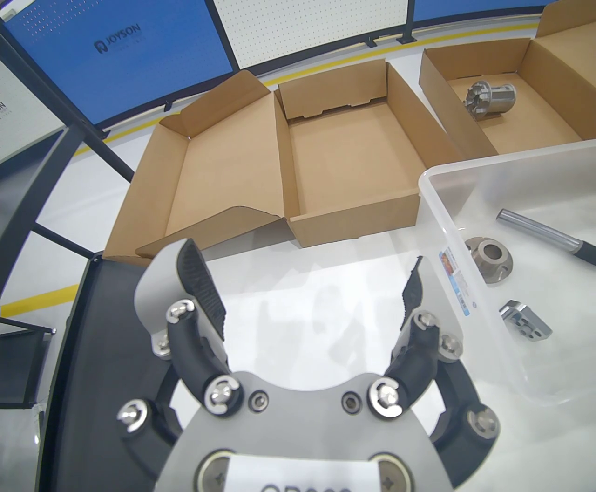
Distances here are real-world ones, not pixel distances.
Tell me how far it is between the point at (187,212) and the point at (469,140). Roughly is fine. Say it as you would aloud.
forty centimetres

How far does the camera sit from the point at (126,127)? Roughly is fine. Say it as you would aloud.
one hundred forty-six centimetres

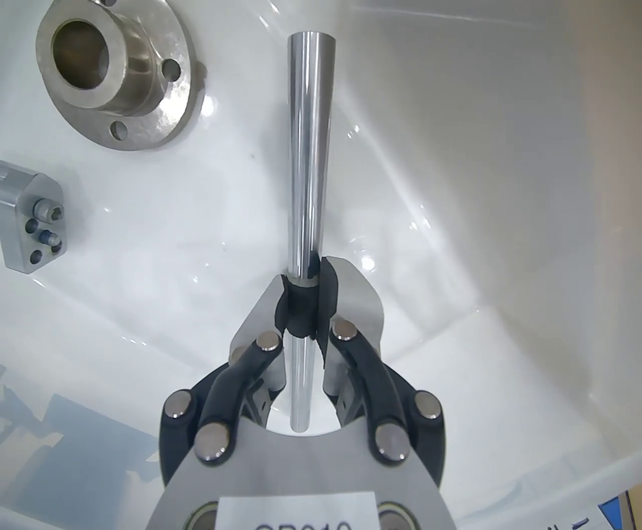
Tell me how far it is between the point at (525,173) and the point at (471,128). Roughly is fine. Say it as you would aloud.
four centimetres

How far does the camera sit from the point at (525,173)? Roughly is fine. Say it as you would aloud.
thirteen centimetres

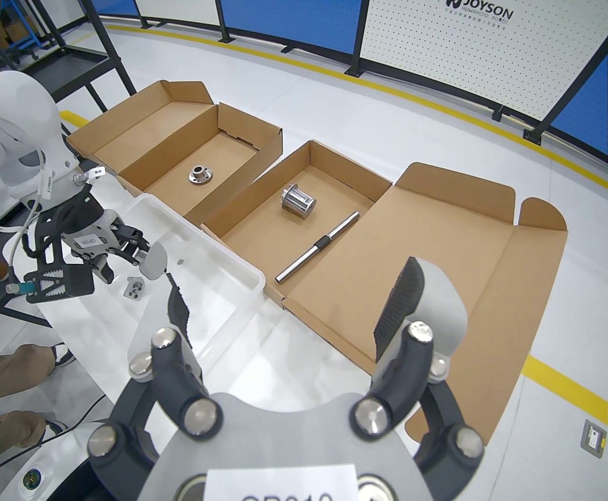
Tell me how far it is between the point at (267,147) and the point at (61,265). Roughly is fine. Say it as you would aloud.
forty-three centimetres

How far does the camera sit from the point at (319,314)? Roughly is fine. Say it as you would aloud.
thirty-three centimetres

